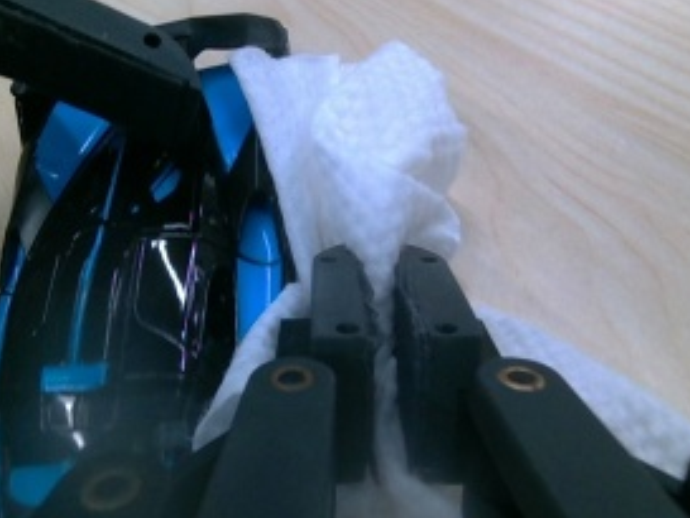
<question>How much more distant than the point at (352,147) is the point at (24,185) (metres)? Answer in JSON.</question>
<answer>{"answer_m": 0.031}</answer>
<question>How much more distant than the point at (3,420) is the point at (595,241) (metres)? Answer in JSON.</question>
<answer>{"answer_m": 0.022}</answer>
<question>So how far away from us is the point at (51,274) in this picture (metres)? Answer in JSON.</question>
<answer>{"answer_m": 0.104}</answer>
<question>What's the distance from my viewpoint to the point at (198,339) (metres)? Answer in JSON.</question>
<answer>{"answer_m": 0.088}</answer>
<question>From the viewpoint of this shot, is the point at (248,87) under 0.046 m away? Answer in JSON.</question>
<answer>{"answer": false}</answer>
